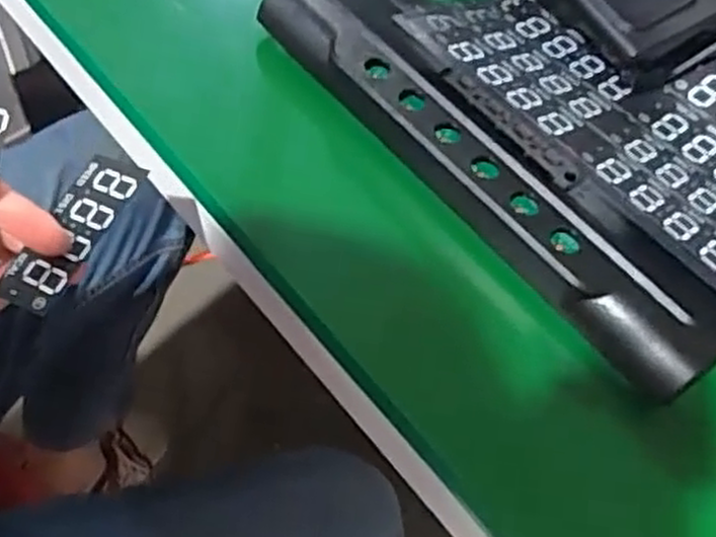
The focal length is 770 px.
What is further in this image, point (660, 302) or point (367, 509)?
point (367, 509)

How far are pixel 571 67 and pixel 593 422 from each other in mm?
175

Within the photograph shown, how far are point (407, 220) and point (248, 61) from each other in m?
0.114

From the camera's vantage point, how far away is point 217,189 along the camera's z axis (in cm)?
34.0

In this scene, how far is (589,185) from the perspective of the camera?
0.331 metres

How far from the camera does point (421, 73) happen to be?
353 millimetres

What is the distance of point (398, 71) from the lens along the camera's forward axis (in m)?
0.353

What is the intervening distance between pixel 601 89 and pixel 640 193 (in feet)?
0.253

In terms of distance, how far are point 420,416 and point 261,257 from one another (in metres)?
0.093

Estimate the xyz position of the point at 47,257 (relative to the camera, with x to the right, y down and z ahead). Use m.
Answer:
(-0.125, -0.004, 0.297)

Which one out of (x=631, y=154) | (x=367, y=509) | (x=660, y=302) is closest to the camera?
(x=660, y=302)

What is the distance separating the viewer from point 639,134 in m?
0.372

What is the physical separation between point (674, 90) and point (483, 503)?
0.734ft

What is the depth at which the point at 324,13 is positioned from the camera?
36.4cm

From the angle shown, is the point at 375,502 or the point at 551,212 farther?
the point at 375,502

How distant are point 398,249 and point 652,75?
153 mm

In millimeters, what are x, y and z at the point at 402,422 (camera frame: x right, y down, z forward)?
(17, 61, 310)

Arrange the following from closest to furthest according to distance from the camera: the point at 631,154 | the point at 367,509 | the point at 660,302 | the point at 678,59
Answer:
1. the point at 660,302
2. the point at 631,154
3. the point at 678,59
4. the point at 367,509

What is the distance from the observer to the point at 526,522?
296 millimetres

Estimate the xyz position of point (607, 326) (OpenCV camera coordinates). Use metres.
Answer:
(0.095, 0.023, 0.317)

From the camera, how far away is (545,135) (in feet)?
1.109

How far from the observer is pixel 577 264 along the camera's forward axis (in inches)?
12.55
